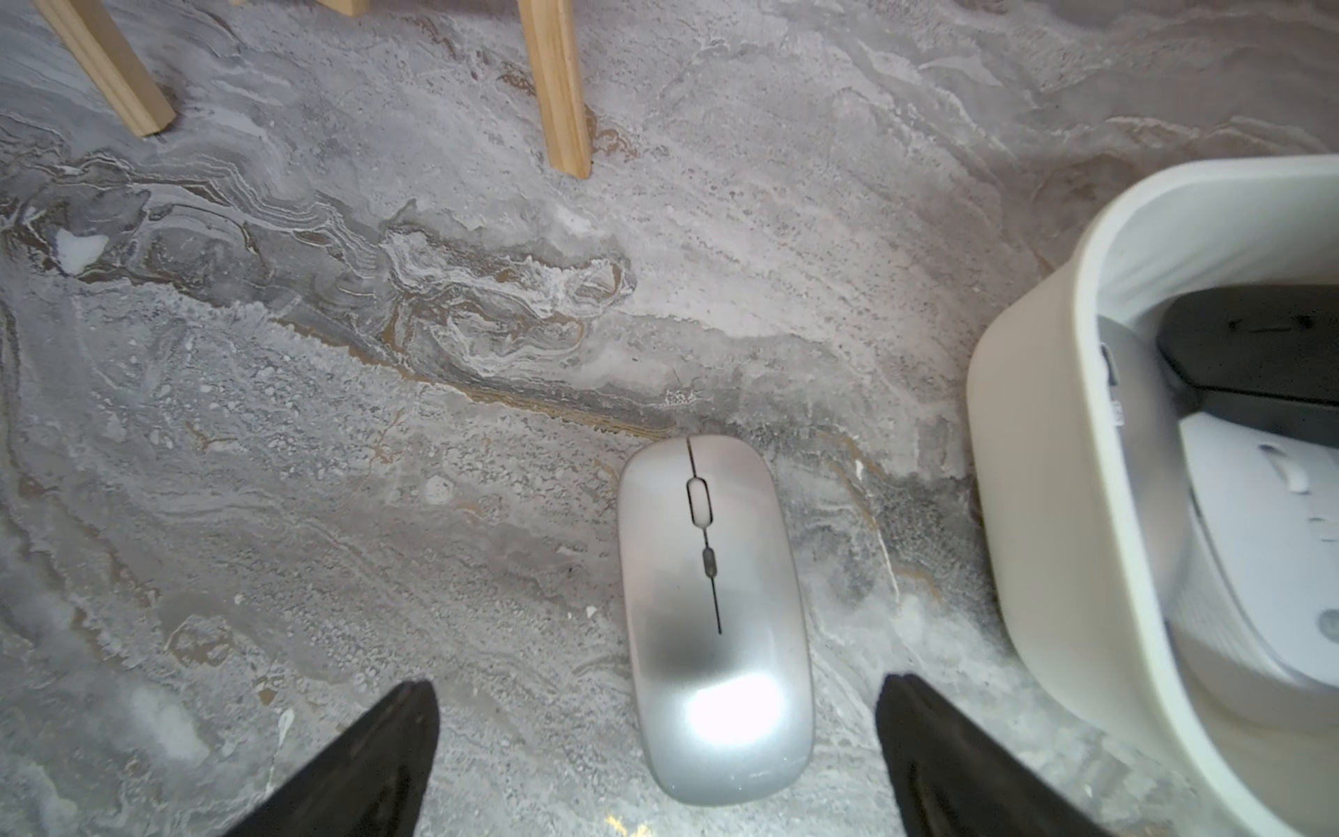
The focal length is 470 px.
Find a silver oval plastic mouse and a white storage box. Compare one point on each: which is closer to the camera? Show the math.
Silver oval plastic mouse: pixel (722, 684), depth ≈ 13.9 cm
White storage box: pixel (1090, 608), depth ≈ 11.8 cm
Depths: 11.8 < 13.9
Closer to the camera: white storage box
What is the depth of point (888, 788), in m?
0.16
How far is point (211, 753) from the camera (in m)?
0.15
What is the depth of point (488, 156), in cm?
19.9
